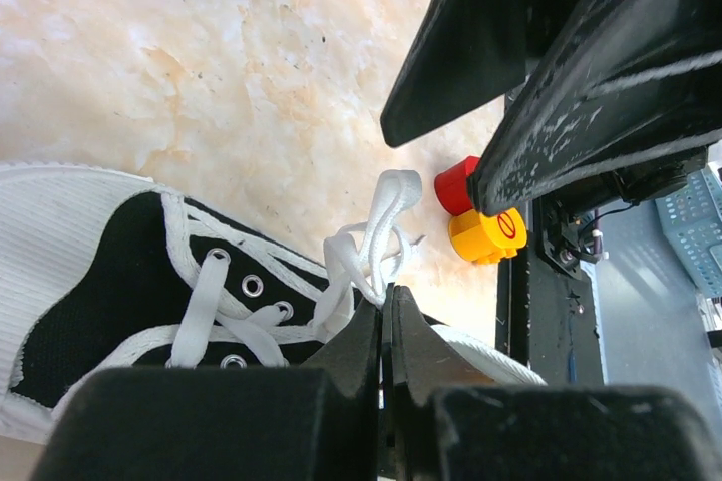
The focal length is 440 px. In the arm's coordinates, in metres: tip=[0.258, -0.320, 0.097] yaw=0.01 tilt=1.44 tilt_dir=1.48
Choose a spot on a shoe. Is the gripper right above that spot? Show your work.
Shoe: at (105, 268)
Going straight down, the gripper lands at: (280, 350)
Error right in the image ~ -0.080 m
Error up in the image ~ 0.003 m
Image right, in the arm's axes = (cos(yaw), sin(yaw)) = (cos(0.01), sin(0.01)) = (1.000, 0.010)
Image up, in the arm's axes = (-sin(yaw), cos(yaw)) = (-0.010, 1.000)
Move = error right * image right + error up * image up = -0.080 * (1.000, 0.010) + 0.003 * (-0.010, 1.000) = (-0.080, 0.002) m
New position = tip + move = (0.258, -0.320) + (-0.080, 0.002) = (0.178, -0.318) m
Distance to move = sqrt((-0.080)**2 + 0.002**2) = 0.080 m
Lined up (within 0.02 m)? 0.080 >= 0.02, so no
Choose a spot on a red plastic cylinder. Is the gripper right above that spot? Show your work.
Red plastic cylinder: at (451, 180)
Going straight down, the gripper lands at: (280, 350)
Error right in the image ~ 0.120 m
Error up in the image ~ 0.155 m
Image right, in the arm's axes = (cos(yaw), sin(yaw)) = (cos(0.01), sin(0.01)) = (1.000, 0.010)
Image up, in the arm's axes = (-sin(yaw), cos(yaw)) = (-0.010, 1.000)
Move = error right * image right + error up * image up = 0.120 * (1.000, 0.010) + 0.155 * (-0.010, 1.000) = (0.118, 0.156) m
New position = tip + move = (0.258, -0.320) + (0.118, 0.156) = (0.376, -0.164) m
Distance to move = sqrt(0.118**2 + 0.156**2) = 0.196 m
Lined up (within 0.02 m)? 0.196 >= 0.02, so no
